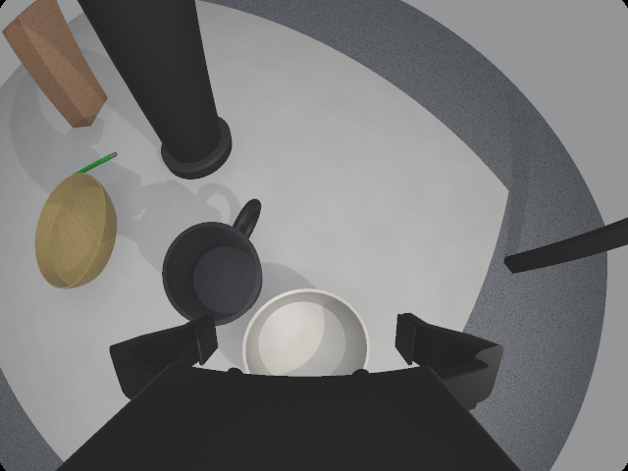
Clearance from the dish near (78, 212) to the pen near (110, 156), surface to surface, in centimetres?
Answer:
2.9
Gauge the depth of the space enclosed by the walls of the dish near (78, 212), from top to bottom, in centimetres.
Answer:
2.7
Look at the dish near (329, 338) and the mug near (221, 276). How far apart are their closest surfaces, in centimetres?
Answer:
0.6
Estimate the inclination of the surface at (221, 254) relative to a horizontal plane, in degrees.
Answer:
0
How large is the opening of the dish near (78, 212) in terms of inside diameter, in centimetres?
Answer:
14.0
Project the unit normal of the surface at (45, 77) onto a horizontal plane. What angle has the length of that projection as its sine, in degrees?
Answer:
90
